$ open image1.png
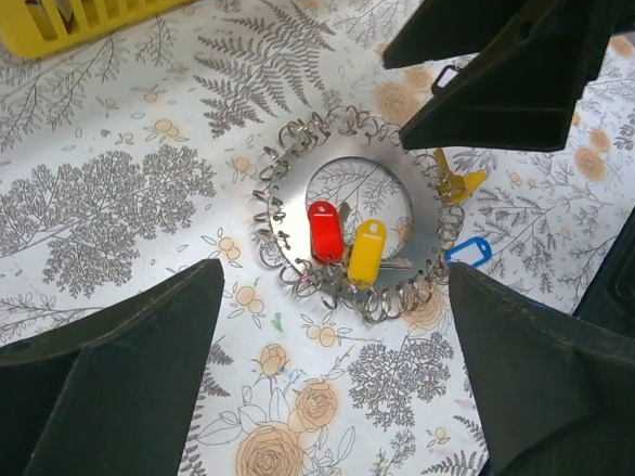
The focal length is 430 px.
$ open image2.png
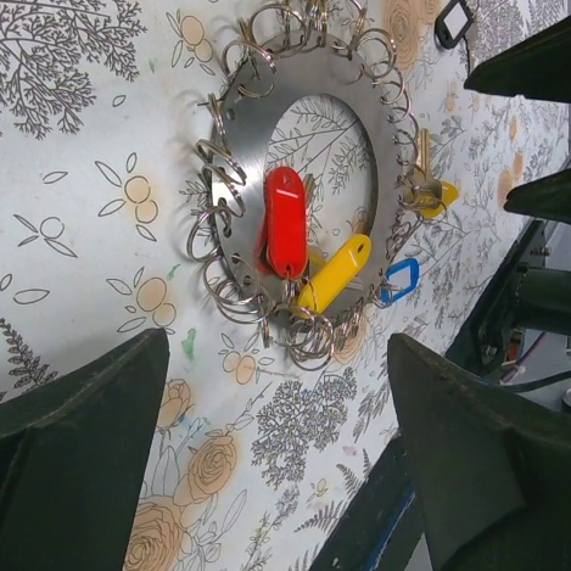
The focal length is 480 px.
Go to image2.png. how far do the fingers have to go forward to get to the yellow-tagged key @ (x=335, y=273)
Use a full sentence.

The remaining forward travel before the fingers are even with the yellow-tagged key @ (x=335, y=273) is 6.2 cm.

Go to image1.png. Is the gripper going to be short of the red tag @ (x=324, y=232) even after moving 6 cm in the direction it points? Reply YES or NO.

YES

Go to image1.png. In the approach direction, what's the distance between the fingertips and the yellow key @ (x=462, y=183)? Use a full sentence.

The forward offset of the yellow key @ (x=462, y=183) from the gripper's fingertips along the tool axis is 16.0 cm.

